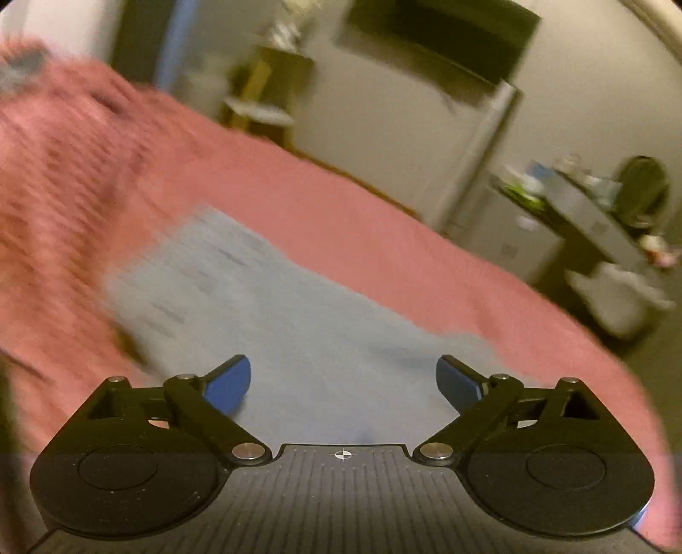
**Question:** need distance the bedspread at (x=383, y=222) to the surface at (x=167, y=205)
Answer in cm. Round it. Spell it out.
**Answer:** thirty-two centimetres

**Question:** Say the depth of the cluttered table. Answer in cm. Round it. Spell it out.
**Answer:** one hundred eleven centimetres

